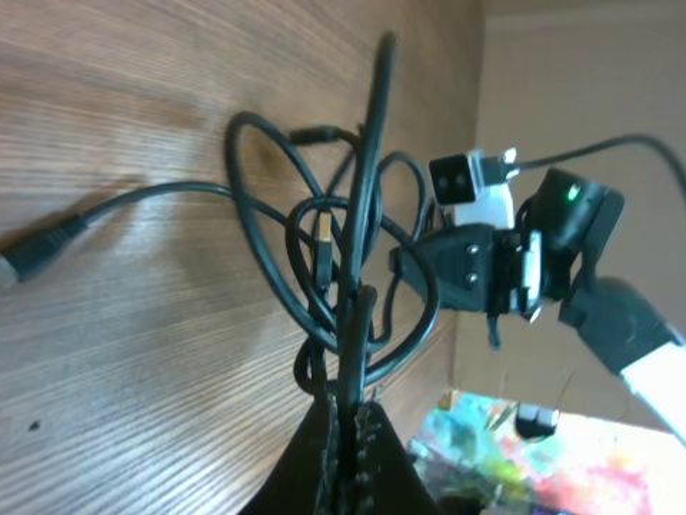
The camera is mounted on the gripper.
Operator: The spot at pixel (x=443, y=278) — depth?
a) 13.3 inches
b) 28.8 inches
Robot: a) 13.3 inches
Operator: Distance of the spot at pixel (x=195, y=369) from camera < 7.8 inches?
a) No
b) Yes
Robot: a) No
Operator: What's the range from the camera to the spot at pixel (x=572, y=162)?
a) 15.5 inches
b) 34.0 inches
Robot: b) 34.0 inches
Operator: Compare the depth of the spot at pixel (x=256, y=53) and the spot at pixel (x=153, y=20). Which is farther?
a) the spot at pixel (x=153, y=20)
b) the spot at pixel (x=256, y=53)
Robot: b) the spot at pixel (x=256, y=53)
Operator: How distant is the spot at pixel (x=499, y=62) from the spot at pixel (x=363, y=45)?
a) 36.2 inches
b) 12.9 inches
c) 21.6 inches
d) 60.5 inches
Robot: c) 21.6 inches
